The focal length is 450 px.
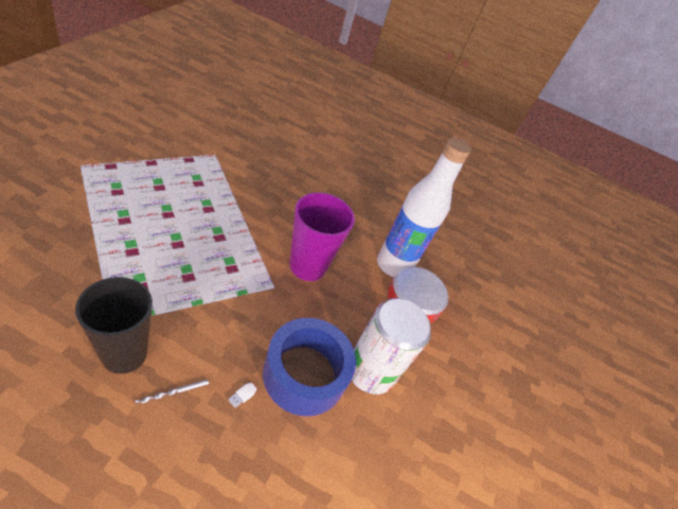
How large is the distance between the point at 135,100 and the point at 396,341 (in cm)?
67.6

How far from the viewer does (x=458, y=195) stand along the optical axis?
889 millimetres

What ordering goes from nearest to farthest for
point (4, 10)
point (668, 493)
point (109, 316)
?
point (109, 316)
point (668, 493)
point (4, 10)

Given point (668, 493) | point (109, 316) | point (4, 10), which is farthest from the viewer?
point (4, 10)

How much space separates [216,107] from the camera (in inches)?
34.43

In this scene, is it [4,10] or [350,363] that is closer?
[350,363]

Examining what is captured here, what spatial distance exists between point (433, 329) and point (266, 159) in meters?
0.418

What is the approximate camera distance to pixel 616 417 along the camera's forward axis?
0.638m

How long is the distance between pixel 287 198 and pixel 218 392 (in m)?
0.354

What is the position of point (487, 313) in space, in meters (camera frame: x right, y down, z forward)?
(0.231, 0.091, 0.704)

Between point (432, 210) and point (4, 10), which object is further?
point (4, 10)

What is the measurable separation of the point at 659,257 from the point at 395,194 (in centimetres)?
56.5

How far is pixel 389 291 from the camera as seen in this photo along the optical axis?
664 millimetres

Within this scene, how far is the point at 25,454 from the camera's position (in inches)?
16.79

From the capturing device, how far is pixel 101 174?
0.684 m

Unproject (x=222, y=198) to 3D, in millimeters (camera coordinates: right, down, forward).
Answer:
(-187, -89, 717)

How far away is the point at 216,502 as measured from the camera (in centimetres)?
44.3

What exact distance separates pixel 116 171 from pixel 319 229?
0.337 metres

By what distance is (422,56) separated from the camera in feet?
5.281

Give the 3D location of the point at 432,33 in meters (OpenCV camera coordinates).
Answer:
(0.321, -0.758, 1.548)

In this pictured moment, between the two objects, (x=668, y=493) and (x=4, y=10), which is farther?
(x=4, y=10)

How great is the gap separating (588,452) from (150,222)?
2.208 ft

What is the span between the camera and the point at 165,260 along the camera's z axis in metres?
0.613
